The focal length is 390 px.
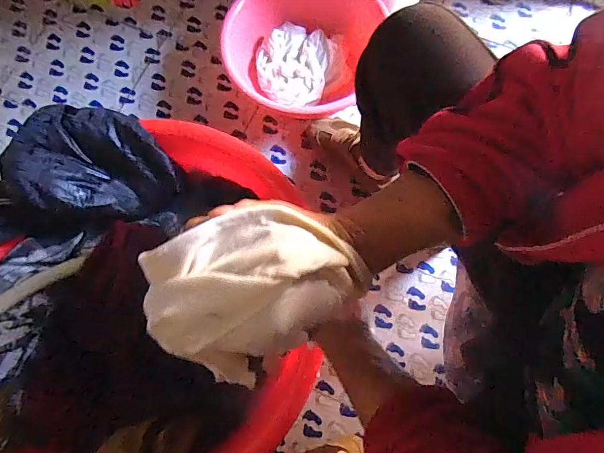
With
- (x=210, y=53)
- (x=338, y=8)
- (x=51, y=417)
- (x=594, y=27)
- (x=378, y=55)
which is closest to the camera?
(x=594, y=27)

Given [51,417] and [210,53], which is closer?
[51,417]

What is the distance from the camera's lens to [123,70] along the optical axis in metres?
1.034

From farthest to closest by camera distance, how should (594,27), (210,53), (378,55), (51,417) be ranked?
(210,53), (51,417), (378,55), (594,27)

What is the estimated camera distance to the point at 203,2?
1.066m

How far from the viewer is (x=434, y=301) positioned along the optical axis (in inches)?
31.73

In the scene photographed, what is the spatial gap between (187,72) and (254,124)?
0.236 metres

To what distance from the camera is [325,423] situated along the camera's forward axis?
2.536 feet

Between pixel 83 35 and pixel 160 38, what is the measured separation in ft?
0.711

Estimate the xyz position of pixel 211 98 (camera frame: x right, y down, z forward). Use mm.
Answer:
(-224, -323, 991)

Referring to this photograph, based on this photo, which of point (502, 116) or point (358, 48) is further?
point (358, 48)

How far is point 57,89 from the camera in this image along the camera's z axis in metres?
1.034

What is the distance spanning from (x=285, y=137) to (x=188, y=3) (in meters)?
0.501

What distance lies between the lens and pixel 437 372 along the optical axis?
77.1cm

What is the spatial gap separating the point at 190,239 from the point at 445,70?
0.339m

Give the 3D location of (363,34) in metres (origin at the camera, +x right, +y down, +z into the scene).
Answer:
(0.151, -0.466, 0.927)

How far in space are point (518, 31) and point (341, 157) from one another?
590 mm

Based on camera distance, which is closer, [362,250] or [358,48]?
[362,250]

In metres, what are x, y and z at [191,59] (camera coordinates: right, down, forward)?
(-0.283, -0.436, 1.029)

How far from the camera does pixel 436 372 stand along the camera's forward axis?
772mm

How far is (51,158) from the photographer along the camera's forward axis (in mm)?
703

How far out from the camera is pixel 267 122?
94.5cm

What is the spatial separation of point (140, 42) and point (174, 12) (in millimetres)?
127
